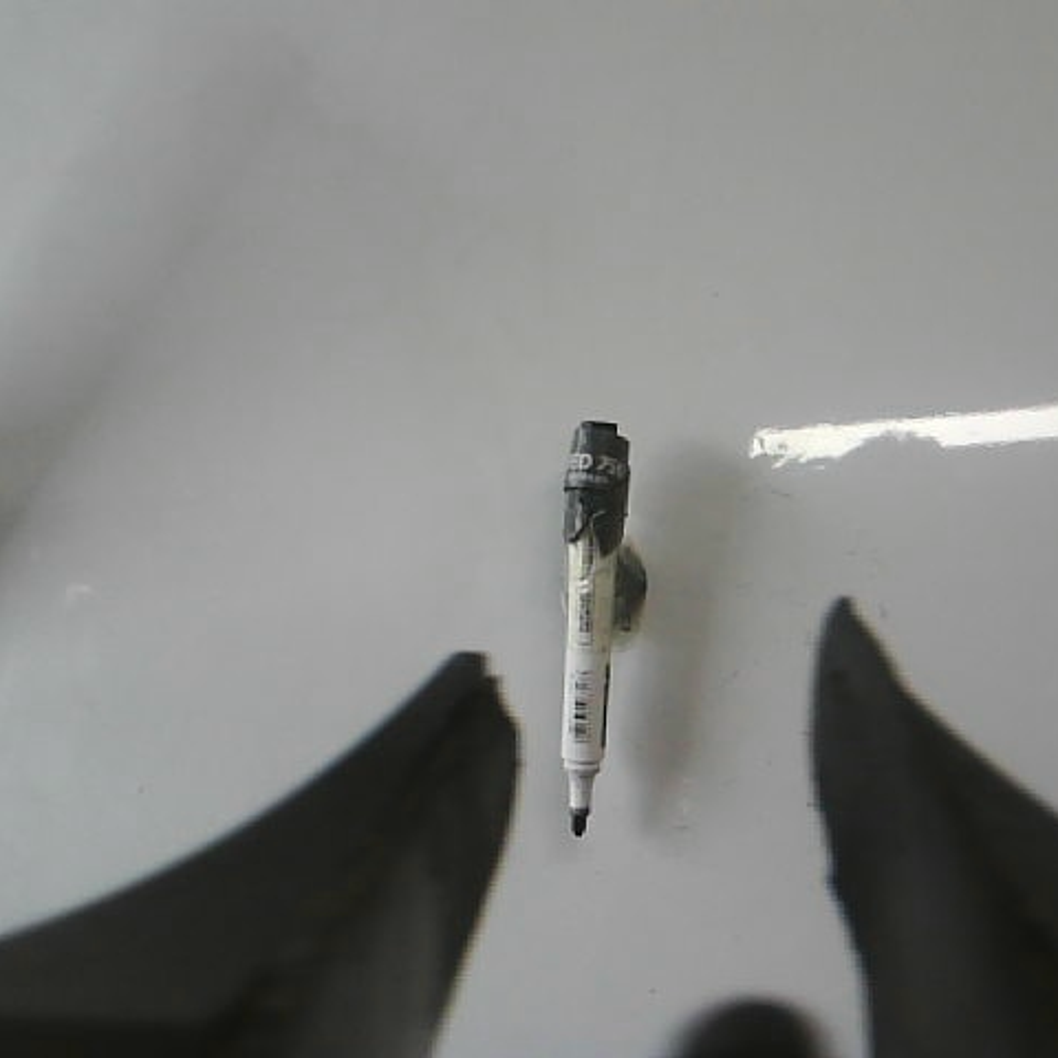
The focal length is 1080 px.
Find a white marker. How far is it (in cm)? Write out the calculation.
Position in the image: (589, 660)
Edge pixels: (594, 779), (597, 422)
Span in pixels = sqrt((597 - 594)**2 + (779 - 422)**2) = 357 px
Physical span ~ 11.9 cm
Depth = focal length * physical span / span in pixels = 1080 * 11.9 / 357 = 36.0 cm
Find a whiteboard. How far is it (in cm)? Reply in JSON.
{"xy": [1017, 197], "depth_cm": 38.0}
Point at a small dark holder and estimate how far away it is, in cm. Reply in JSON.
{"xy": [629, 585], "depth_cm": 36.8}
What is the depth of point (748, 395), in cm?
38.1
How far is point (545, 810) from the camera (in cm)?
38.0
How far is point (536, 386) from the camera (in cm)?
38.2
